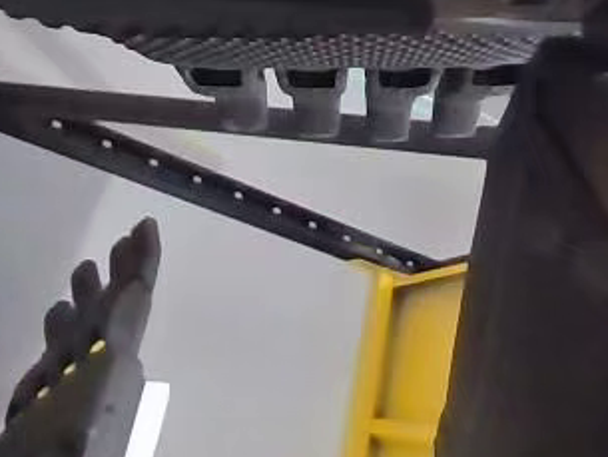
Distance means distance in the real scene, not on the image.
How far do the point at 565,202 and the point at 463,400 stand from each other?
3.1 centimetres

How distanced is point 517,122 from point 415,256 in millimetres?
727

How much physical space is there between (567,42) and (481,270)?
2.9cm

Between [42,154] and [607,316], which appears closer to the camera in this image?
[607,316]

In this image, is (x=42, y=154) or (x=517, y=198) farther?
(x=42, y=154)

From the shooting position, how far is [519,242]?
0.213 feet

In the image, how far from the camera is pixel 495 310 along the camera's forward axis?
0.069 meters

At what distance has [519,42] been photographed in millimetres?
63

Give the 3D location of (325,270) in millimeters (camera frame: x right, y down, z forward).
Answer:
(32, 55, 790)

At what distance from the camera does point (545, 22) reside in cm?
5.5

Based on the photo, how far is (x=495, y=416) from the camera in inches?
2.79

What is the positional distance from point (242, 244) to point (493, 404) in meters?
0.683

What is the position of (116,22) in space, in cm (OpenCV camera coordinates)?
(-1.9, -2.1, 6.1)

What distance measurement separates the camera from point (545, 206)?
6.1 cm

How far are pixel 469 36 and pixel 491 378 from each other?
39 millimetres

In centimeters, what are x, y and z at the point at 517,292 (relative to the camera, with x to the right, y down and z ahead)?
(2.4, 0.7, 6.6)

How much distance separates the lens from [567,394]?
0.062m

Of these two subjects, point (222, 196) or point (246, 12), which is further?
point (222, 196)

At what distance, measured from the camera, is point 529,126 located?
0.062 metres

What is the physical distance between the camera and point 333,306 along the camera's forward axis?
788mm

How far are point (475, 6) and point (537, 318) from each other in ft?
0.110
